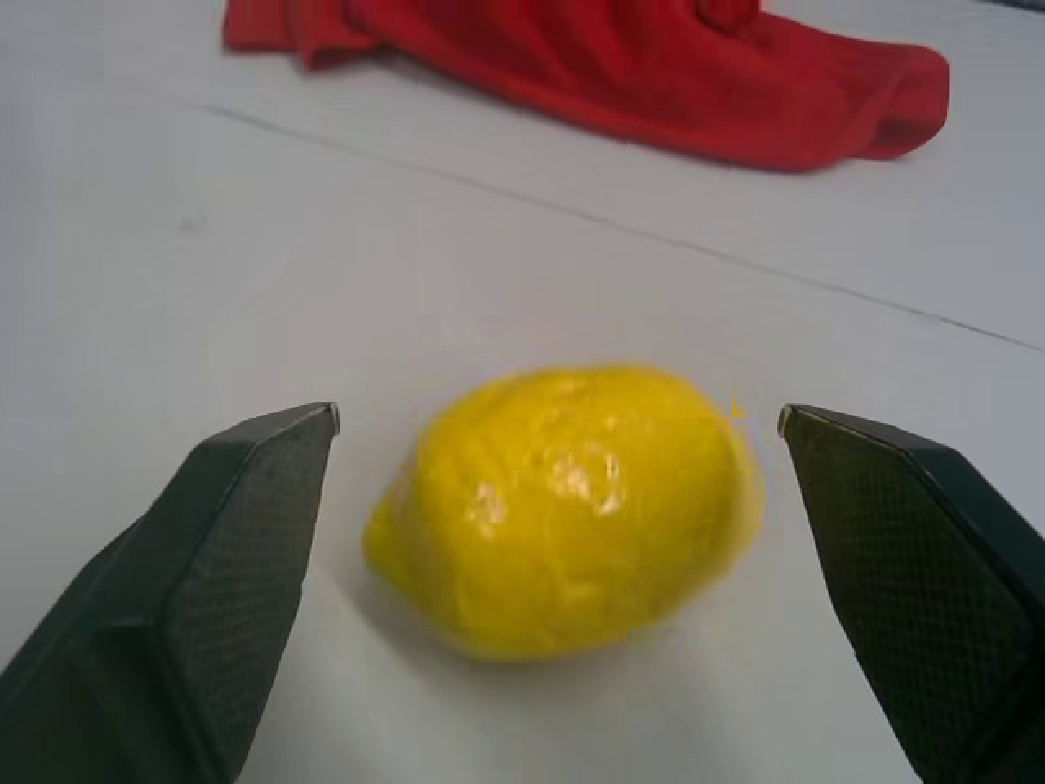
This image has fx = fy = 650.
I need the width of the small yellow lemon at (x=564, y=508).
A) 3.5 cm B) 6.4 cm
Answer: B
How far does the small yellow lemon at (x=564, y=508) lie from the point of view of this shot?
A) 43.9 cm B) 16.7 cm C) 27.1 cm D) 10.3 cm
Answer: D
